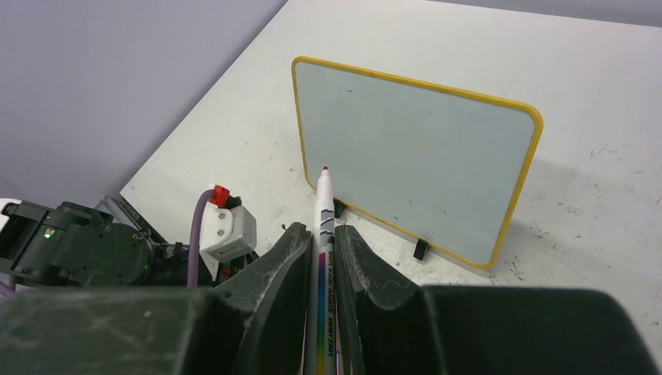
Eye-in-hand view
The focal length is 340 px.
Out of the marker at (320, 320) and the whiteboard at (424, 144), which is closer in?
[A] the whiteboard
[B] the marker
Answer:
B
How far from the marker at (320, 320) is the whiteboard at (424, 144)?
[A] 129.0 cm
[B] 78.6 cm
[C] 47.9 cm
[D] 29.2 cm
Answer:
D
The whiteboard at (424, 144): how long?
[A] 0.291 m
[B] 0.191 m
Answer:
A
